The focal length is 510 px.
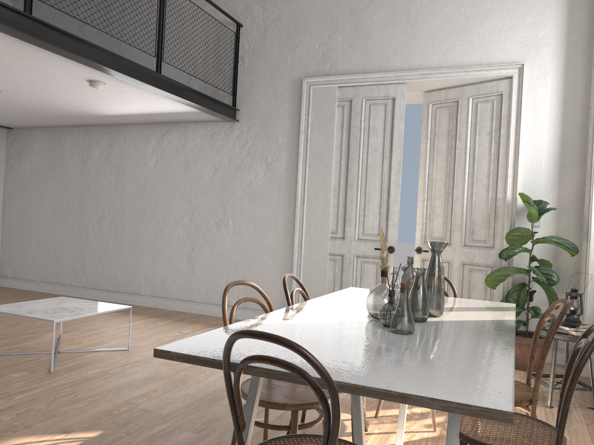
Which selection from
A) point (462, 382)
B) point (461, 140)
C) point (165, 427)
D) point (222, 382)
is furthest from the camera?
point (461, 140)

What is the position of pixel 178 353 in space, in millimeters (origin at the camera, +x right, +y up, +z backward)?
(-381, -410, -1662)

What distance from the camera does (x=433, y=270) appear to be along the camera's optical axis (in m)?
2.62

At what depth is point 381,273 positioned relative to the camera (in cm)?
247

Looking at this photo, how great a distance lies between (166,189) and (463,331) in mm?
5266

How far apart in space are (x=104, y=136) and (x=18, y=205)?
1.93m

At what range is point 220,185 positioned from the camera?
21.3 feet

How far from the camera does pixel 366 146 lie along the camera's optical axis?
19.0 feet

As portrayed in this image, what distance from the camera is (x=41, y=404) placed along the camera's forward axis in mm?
3227

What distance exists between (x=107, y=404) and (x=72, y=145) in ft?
17.2

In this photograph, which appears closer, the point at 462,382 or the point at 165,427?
the point at 462,382

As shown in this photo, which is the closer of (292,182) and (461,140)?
(461,140)

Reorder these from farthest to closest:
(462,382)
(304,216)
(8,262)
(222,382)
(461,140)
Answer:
1. (8,262)
2. (304,216)
3. (461,140)
4. (222,382)
5. (462,382)

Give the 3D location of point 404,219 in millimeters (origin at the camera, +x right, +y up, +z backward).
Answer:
(9770, 640, -46704)

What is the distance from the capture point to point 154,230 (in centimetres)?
689

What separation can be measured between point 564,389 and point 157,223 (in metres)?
5.66

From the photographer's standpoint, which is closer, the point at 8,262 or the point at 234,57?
the point at 234,57

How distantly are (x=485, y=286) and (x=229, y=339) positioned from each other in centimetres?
441

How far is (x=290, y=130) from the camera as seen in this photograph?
6123 mm

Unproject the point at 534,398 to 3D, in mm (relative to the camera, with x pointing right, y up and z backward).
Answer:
(1110, -804, -2403)

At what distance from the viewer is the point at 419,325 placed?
2365 millimetres

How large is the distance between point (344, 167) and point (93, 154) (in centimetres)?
376

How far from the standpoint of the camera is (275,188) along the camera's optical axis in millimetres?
6192
